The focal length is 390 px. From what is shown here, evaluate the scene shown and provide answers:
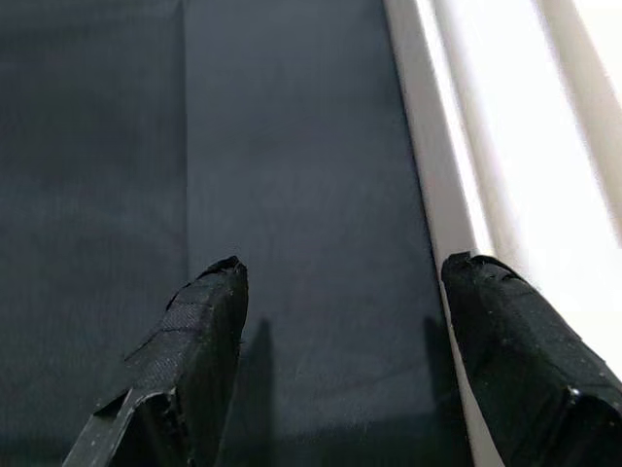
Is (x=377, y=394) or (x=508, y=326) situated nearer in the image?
(x=508, y=326)

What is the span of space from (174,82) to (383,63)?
0.105 m

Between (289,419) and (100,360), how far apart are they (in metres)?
0.073

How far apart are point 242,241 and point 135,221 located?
0.154 feet

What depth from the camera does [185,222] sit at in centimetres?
17.0

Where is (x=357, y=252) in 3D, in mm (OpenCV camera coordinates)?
(18, 11, 164)

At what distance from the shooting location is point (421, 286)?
0.157 m

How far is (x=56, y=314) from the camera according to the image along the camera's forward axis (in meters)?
0.154

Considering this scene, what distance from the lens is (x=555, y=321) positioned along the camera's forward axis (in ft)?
0.226

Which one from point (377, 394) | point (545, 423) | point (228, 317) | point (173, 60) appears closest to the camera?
point (545, 423)

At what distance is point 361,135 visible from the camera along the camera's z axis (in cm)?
18.7

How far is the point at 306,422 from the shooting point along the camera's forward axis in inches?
5.45

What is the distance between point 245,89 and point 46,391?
152 millimetres

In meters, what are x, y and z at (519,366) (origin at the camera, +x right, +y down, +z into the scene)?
(0.035, 0.024, 0.067)

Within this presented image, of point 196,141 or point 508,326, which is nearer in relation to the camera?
point 508,326

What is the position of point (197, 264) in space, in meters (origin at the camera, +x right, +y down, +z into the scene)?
(-0.047, 0.016, 0.163)

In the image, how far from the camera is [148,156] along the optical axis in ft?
0.595

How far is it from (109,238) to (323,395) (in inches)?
4.22

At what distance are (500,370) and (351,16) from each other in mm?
197

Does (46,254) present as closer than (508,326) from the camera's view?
No

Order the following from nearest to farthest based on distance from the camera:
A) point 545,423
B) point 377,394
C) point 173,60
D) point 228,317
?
point 545,423 < point 228,317 < point 377,394 < point 173,60

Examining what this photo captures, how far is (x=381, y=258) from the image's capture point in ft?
0.534

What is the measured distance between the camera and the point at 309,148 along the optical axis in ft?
0.608
